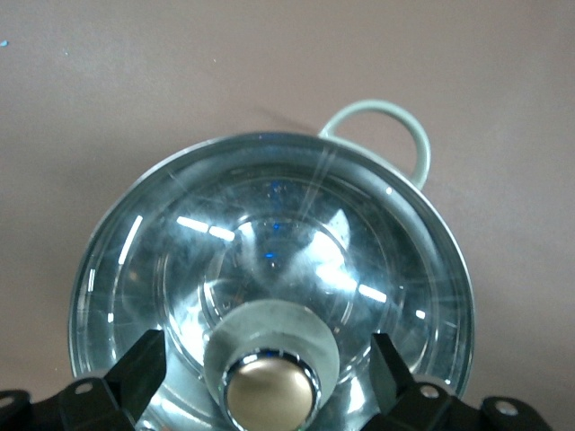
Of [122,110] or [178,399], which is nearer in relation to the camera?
[178,399]

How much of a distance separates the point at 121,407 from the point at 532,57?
41.1 cm

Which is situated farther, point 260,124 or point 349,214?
point 260,124

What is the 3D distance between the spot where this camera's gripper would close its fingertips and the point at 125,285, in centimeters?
10.7

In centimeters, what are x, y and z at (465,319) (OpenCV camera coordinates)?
(10.9, 6.2, 21.5)

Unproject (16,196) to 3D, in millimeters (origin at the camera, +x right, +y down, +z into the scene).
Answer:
(-257, -22, 324)

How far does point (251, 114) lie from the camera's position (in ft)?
1.060

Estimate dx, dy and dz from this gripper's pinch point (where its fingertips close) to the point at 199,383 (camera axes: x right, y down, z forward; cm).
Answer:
(-5.2, 5.2, 7.6)

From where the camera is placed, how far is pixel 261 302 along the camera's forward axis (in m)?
0.175

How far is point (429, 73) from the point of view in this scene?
1.062ft

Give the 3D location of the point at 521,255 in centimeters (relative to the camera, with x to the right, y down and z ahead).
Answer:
(23.1, 3.6, 34.5)

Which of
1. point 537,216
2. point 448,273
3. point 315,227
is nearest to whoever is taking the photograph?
point 448,273

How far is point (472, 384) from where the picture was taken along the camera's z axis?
1.173 feet

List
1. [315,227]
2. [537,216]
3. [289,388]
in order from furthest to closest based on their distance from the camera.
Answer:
1. [537,216]
2. [315,227]
3. [289,388]

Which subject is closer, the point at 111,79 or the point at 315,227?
the point at 315,227

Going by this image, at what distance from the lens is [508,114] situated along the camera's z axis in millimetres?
330

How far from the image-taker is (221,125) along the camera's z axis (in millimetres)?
323

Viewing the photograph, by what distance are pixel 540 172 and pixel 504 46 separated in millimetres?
125

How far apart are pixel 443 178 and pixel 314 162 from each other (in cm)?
18.2

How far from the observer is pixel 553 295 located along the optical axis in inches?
13.78

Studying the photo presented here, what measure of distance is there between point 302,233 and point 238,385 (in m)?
0.164

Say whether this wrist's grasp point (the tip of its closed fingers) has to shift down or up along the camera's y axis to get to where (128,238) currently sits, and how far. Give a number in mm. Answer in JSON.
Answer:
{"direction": "up", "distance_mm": 51}

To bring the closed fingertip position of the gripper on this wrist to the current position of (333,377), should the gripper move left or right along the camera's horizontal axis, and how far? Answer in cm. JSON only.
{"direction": "right", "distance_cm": 3.2}

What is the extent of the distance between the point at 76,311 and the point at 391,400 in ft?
0.580

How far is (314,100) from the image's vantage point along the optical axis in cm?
32.3

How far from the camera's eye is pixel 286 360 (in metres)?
0.147

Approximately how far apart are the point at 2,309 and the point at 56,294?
54 mm
